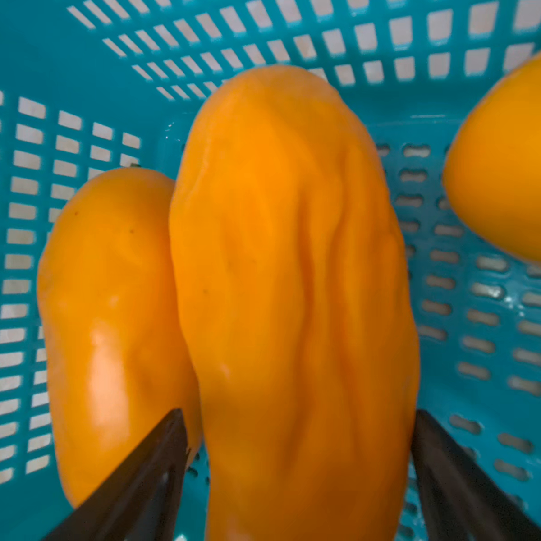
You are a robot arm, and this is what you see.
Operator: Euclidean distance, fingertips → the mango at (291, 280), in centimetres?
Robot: 5.4cm
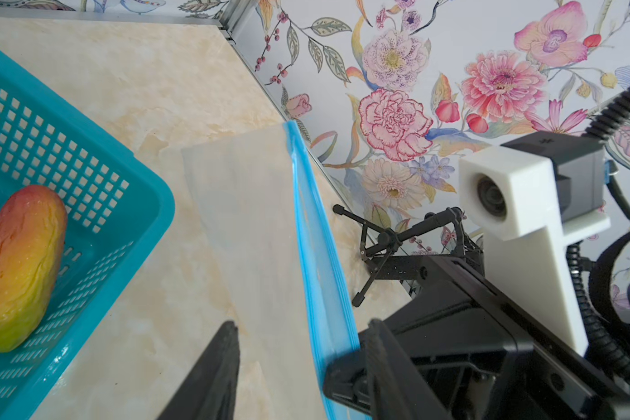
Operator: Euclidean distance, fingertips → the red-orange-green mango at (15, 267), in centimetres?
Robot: 25.5cm
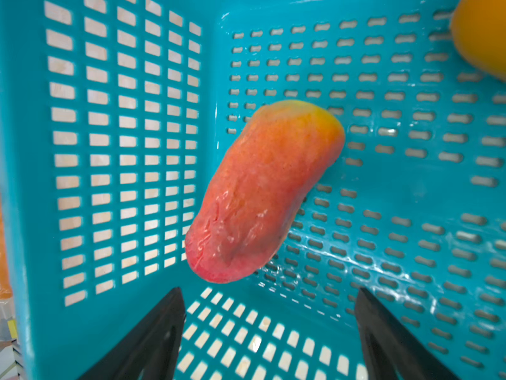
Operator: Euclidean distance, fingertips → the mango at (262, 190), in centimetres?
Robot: 4.7cm
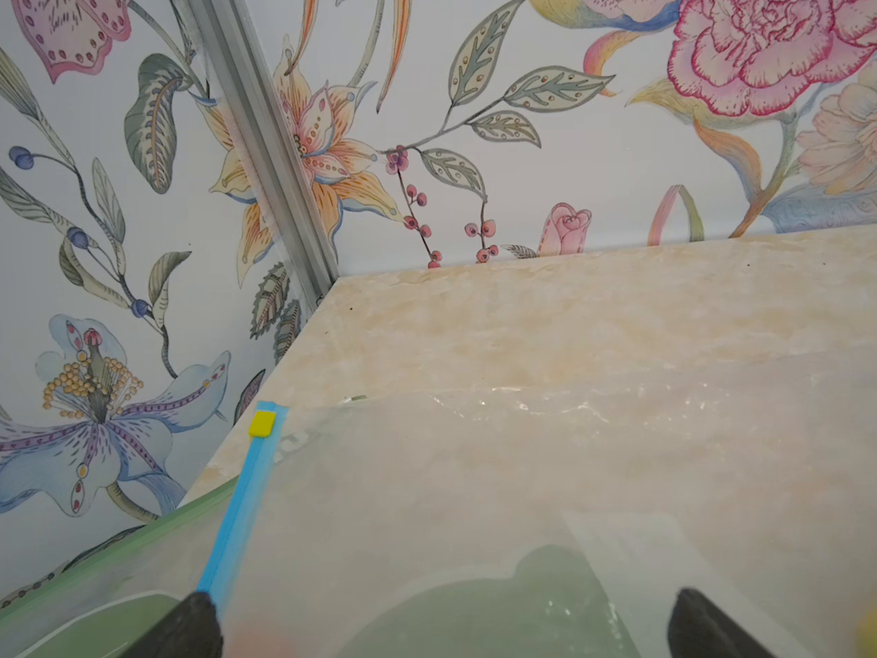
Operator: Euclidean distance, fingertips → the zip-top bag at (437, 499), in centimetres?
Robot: 16.3cm
